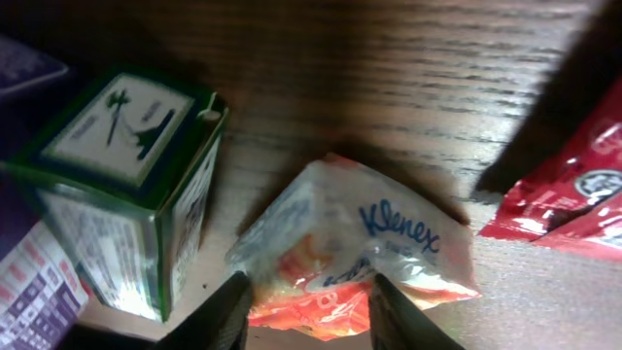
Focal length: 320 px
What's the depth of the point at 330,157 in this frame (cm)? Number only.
8

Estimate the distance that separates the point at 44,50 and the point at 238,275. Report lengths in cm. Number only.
7

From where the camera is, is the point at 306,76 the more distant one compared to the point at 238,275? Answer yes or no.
no

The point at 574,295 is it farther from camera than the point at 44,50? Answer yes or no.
yes

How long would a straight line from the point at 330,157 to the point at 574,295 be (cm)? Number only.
10

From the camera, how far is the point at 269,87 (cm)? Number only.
7

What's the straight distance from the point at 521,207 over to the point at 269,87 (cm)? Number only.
6

